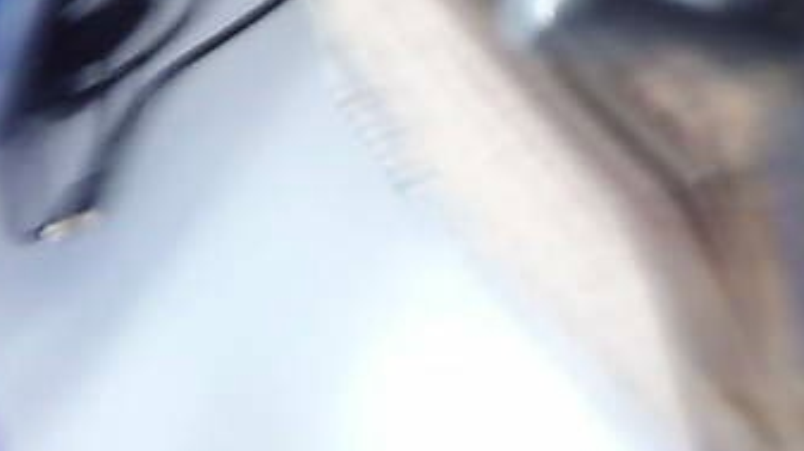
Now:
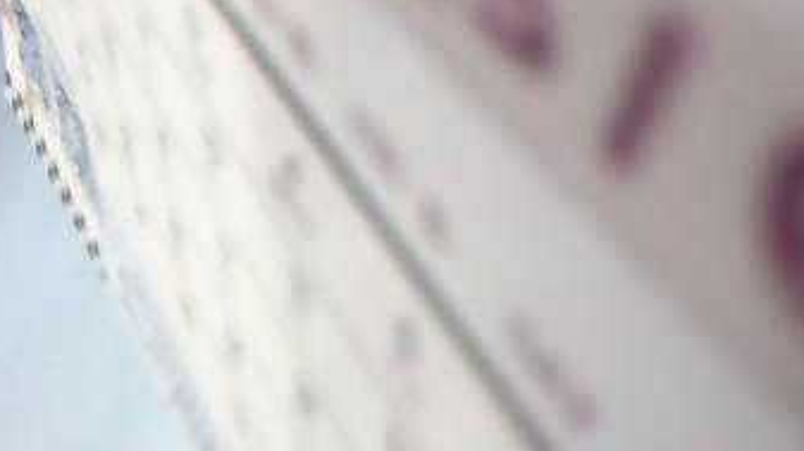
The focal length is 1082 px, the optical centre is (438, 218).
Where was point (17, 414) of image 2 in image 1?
[247, 335]
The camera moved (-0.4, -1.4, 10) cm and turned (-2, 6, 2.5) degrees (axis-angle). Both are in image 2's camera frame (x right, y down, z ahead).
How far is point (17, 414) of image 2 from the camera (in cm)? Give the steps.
Same point in image 1: (247, 335)
Lens distortion: small
Corrected for the turn = (247, 335) rotated by (2, -6, -2.5) degrees = (133, 310)
Shift in x = 133 - 17 = 116 px
Pixels from centre = 133 - 438 = -305 px
Depth = (focal length * move right - pixels from centre * move ahead) / shift = (1082 * (-0.4) - (-305) * 10) / 116 = (-432.8 - (-3050)) / 116 = 2617.2 / 116 = 22.6 cm
